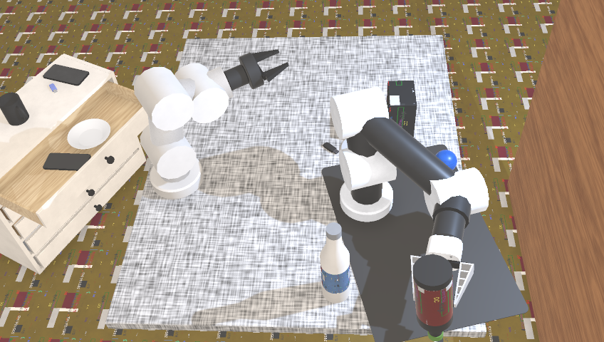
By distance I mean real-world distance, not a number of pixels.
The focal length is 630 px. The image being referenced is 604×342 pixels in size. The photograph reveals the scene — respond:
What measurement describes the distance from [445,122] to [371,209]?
38.8 centimetres

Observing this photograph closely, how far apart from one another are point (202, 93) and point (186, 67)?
0.331 ft

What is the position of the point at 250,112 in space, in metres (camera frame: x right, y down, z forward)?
(-0.145, -0.165, 1.756)

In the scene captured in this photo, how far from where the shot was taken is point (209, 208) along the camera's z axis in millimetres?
1539

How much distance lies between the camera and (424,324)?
1155 mm

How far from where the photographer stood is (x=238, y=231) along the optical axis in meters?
1.486

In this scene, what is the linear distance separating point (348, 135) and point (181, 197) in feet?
1.551

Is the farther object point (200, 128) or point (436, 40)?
point (436, 40)

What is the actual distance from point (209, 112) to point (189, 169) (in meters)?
0.152

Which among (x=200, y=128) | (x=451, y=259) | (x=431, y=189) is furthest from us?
(x=200, y=128)

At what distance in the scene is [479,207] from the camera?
1.307 meters

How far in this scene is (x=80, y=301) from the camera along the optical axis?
223.2cm

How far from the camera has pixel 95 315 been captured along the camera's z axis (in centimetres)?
218.9

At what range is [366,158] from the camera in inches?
54.06

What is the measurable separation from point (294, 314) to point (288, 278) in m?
0.089

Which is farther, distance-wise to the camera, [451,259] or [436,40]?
[436,40]

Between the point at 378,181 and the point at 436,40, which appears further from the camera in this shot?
the point at 436,40

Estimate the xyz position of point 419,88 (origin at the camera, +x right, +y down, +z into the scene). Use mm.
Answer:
(333, -234, 1778)

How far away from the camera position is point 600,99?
1535 millimetres

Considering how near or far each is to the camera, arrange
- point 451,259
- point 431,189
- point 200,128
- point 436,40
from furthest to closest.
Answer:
point 436,40 > point 200,128 > point 431,189 > point 451,259

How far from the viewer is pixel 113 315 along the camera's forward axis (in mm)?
1360

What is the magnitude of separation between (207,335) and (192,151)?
34.21 inches

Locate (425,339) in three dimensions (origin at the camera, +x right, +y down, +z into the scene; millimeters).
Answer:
(406, 554, 2057)
